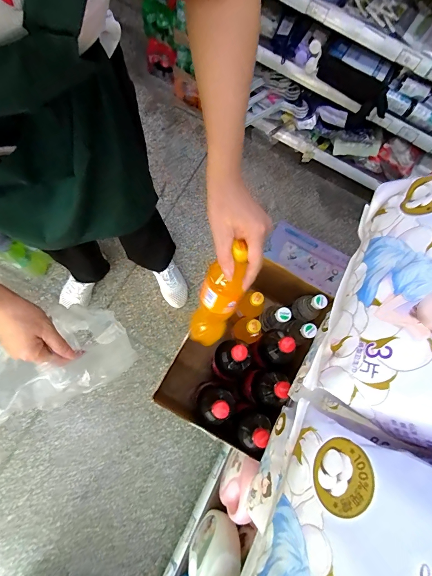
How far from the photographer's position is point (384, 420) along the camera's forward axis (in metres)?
0.163

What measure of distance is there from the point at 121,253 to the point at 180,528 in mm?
987

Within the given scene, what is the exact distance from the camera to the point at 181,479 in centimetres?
107.9

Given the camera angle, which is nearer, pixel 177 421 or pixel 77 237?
pixel 77 237

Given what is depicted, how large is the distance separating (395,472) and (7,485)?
4.253 feet

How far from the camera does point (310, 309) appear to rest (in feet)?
2.697

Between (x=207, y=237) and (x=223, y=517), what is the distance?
949 mm

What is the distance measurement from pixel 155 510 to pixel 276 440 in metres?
0.833

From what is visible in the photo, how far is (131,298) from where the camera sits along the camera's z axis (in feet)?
4.017

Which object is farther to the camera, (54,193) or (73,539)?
(73,539)

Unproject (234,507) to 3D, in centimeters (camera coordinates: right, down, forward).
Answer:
(4.7, 55.8, 80.9)

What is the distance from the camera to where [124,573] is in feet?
3.293

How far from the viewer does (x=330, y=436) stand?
16.5 cm

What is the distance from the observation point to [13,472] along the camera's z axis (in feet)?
3.420

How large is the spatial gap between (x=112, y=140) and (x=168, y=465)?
40.04 inches

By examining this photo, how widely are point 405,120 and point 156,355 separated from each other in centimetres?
118.5

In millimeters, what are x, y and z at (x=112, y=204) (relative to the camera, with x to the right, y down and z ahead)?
(-208, -167, 636)

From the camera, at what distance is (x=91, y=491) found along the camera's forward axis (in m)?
1.050

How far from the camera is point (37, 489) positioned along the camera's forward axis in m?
1.041

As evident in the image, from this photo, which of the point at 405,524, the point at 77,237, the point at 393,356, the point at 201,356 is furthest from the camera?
the point at 201,356

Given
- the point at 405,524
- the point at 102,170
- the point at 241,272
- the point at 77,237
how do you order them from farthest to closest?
the point at 77,237 > the point at 102,170 > the point at 241,272 > the point at 405,524

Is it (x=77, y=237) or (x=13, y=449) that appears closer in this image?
(x=77, y=237)

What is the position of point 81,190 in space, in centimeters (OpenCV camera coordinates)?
(-23.4, -16.9, 55.3)
